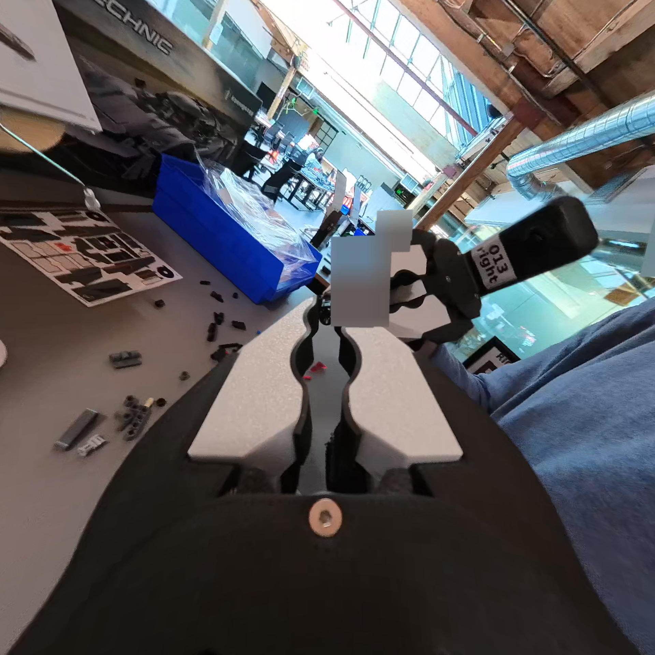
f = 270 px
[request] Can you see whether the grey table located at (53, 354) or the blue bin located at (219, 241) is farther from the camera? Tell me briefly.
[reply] The blue bin is farther.
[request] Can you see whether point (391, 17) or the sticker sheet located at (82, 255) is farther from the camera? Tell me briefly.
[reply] Point (391, 17) is farther.
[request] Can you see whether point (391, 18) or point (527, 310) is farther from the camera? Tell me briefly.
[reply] Point (391, 18) is farther.
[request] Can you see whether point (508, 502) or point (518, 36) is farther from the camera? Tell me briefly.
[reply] Point (518, 36) is farther.
